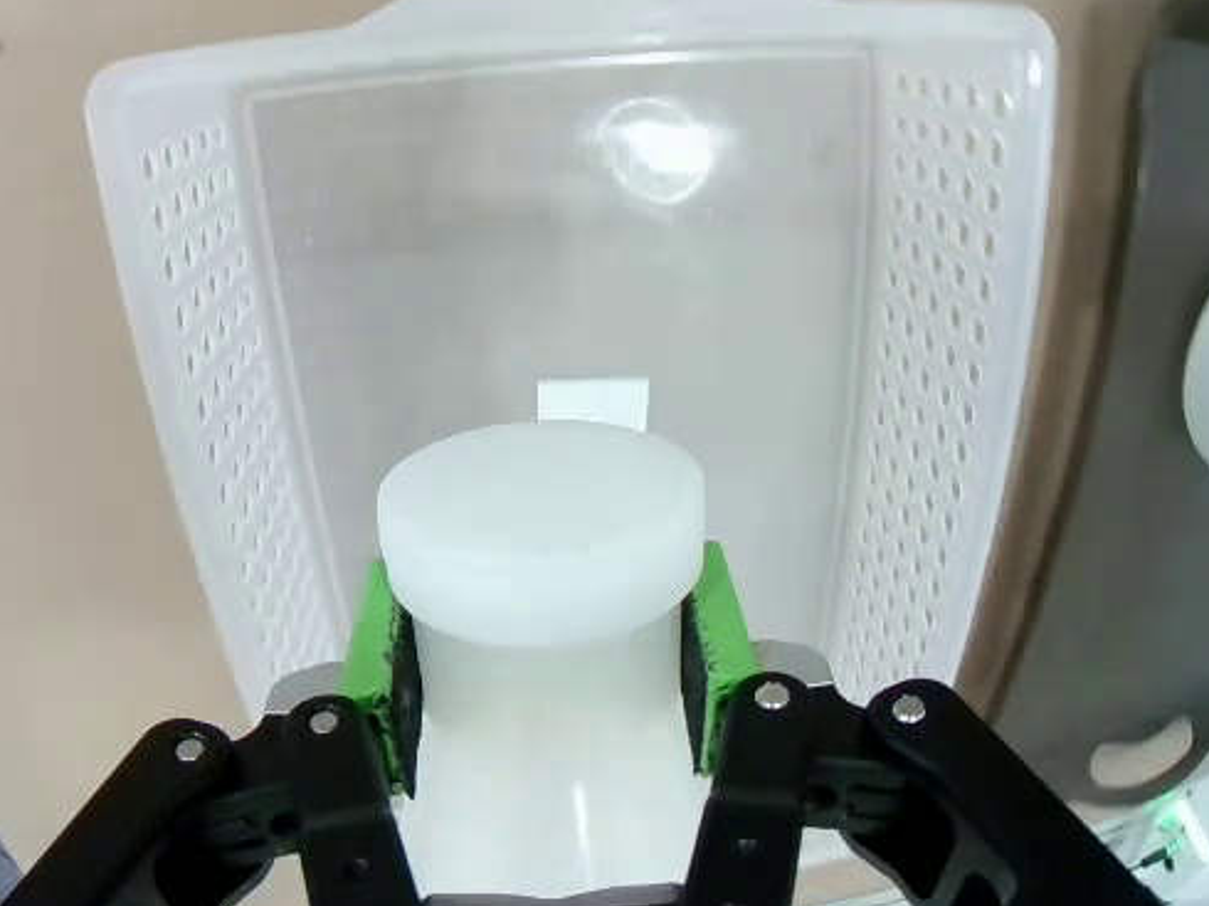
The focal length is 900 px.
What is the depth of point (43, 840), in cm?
36.4
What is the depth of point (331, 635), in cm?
30.0
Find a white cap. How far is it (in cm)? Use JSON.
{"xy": [541, 531], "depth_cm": 12.4}
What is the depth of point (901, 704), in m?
0.102
